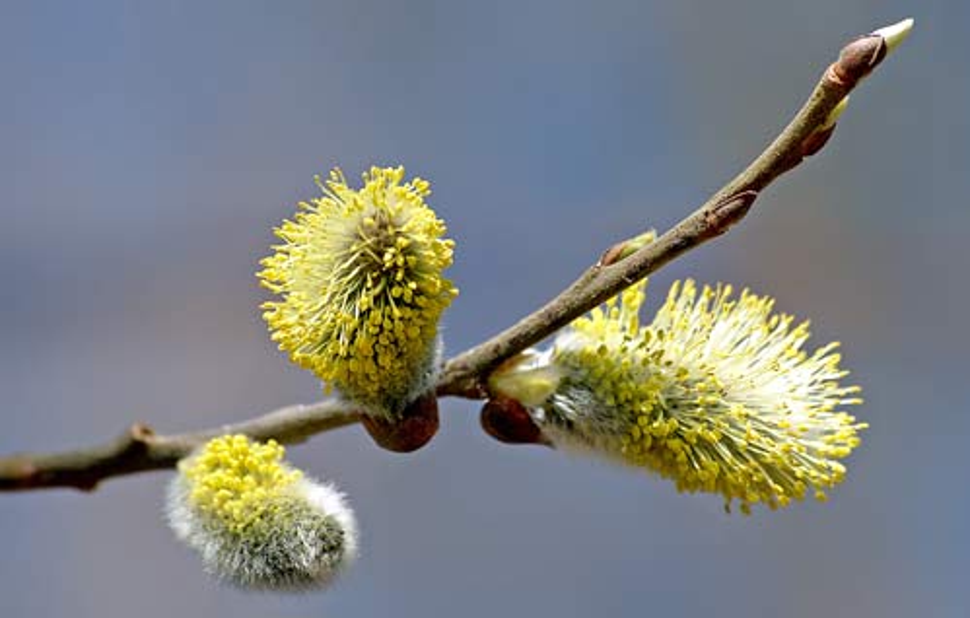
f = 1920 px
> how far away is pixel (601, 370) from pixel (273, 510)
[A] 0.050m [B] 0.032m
B
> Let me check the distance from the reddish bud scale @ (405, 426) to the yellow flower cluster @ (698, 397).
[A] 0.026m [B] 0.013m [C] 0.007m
A
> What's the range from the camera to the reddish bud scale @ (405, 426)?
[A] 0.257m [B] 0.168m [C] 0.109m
B
